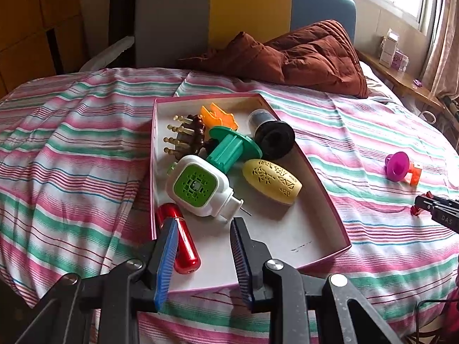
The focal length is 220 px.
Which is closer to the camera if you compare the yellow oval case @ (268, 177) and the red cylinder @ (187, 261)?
the red cylinder
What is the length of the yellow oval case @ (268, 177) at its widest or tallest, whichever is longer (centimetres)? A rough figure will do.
7cm
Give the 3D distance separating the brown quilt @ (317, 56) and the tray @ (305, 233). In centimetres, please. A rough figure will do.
49cm
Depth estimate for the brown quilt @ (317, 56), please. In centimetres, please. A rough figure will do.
47cm
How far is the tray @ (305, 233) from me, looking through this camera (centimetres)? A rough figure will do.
21cm
